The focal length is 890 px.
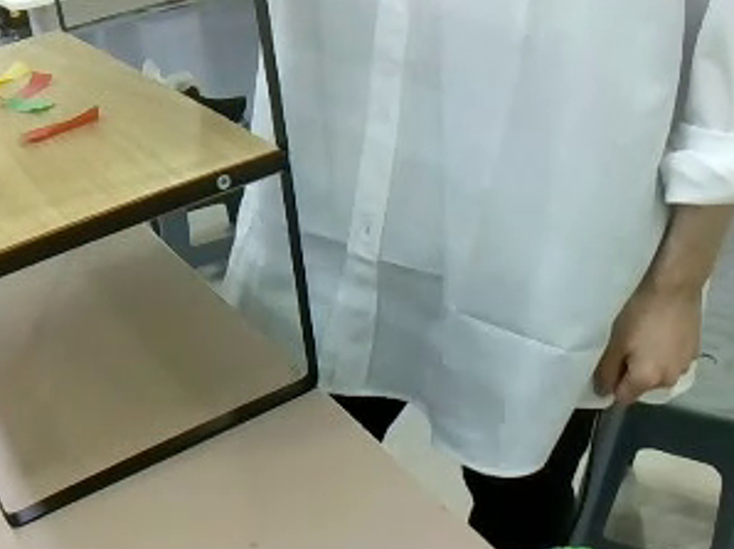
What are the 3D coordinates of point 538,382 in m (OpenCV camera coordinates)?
(0.116, 0.072, 0.590)

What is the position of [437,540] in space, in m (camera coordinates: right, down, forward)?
(0.037, 0.134, 0.436)

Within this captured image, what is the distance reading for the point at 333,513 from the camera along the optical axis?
45.8cm

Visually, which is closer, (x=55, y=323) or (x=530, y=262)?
(x=530, y=262)

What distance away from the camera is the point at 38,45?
707mm

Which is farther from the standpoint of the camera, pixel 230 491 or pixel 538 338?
pixel 538 338

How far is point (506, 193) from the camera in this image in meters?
0.551

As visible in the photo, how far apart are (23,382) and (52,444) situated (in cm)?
7.7

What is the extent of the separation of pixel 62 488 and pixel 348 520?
0.169 meters

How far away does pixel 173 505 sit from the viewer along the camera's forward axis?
18.35 inches

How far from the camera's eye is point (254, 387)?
0.554 m

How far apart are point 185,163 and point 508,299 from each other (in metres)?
0.236

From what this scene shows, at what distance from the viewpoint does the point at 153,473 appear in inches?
19.27

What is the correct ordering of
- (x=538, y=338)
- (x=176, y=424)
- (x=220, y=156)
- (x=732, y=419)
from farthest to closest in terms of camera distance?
(x=732, y=419)
(x=538, y=338)
(x=176, y=424)
(x=220, y=156)

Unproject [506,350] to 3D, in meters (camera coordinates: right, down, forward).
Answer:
(0.095, 0.051, 0.594)

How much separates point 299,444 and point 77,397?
0.159m

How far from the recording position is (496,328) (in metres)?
0.594

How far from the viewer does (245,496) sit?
47.1 centimetres

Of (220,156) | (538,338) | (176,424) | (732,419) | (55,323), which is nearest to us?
(220,156)

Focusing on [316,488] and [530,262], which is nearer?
[316,488]

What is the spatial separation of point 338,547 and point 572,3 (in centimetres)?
31.8

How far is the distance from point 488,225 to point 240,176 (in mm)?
184

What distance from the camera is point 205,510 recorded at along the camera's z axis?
463 millimetres
